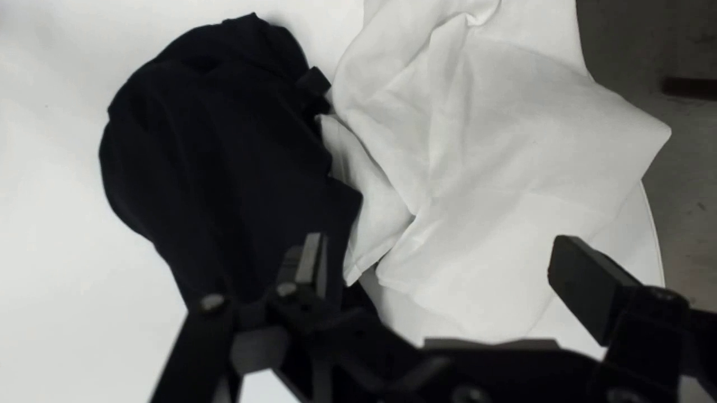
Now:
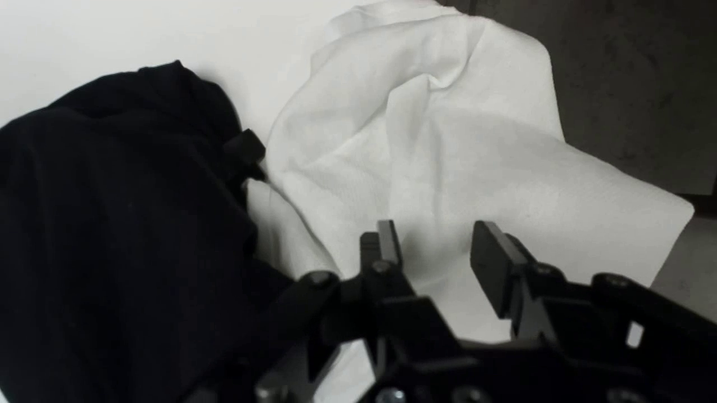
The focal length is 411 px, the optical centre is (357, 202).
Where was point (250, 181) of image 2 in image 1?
[322, 118]
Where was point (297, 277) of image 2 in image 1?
[363, 189]
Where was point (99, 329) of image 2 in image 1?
[230, 228]
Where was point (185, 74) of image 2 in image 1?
[261, 25]
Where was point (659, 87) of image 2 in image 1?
out of view
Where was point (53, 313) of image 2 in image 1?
[198, 217]
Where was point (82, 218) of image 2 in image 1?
[206, 151]
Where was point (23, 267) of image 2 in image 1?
[172, 186]
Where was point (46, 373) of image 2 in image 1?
[200, 255]
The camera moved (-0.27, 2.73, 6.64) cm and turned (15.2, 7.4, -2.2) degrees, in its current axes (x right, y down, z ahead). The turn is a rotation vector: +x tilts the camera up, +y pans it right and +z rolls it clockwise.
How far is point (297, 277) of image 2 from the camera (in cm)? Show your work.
In image 1: (363, 189)
Lens distortion: small
Without the rotation = (363, 189) rotated by (-15.2, -7.4, 2.2) degrees = (307, 299)
Shift in y = 299 - 277 = 22 px
Pixels from centre = 299 - 202 = 97 px
Depth = (focal length * move down - pixels from centre * move ahead) / shift = (411 * 2.73 - 97 * 6.64) / 22 = (1122.03 - 644.08) / 22 = 477.95 / 22 = 21.7 cm
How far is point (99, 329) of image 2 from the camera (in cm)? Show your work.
In image 1: (230, 228)
Lens distortion: small
Without the rotation = (230, 228) rotated by (-15.2, -7.4, 2.2) degrees = (157, 340)
Shift in x = 157 - 99 = 58 px
Pixels from centre = 157 - 357 = -200 px
Depth = (focal length * move right - pixels from centre * move ahead) / shift = (411 * (-0.27) - (-200) * 6.64) / 58 = (-110.97 - (-1328)) / 58 = 1217.03 / 58 = 21.0 cm
